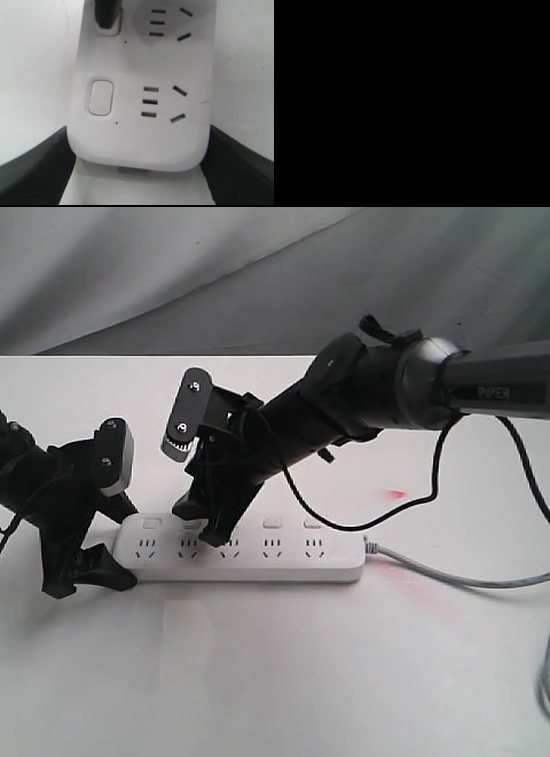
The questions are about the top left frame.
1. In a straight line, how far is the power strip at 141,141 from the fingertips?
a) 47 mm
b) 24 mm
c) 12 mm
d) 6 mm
b)
